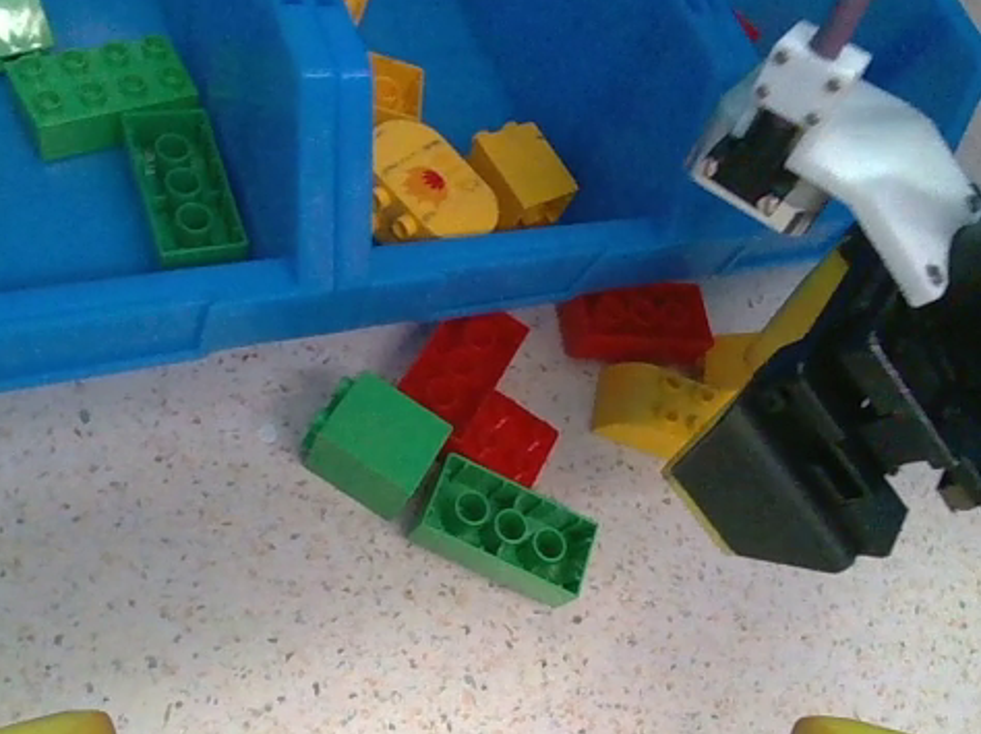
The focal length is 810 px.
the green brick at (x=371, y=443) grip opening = 4.1 centimeters.
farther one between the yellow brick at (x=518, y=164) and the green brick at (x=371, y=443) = The yellow brick.
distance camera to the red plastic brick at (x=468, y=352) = 31.6 centimeters.
